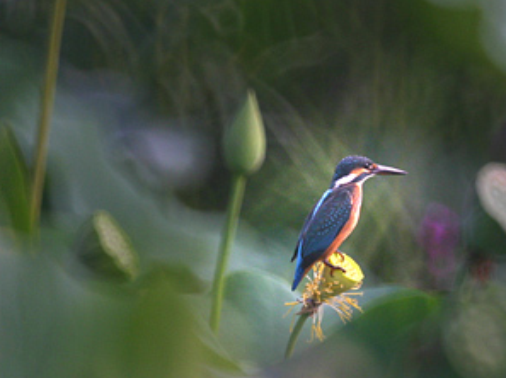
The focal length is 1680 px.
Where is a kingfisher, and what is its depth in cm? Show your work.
Pixel: (334, 213)
Opposite edges: (293, 290), (368, 160)
Span in pixels = √((368 − 293)² + (290 − 160)²) = 150 px
Actual span ≈ 12.8 cm
Depth = focal length × actual span ÷ span in pixels = 1680 × 12.8 ÷ 150 = 143.4 cm
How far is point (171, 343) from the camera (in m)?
0.939
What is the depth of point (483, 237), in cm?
152.4
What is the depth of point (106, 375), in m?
0.935
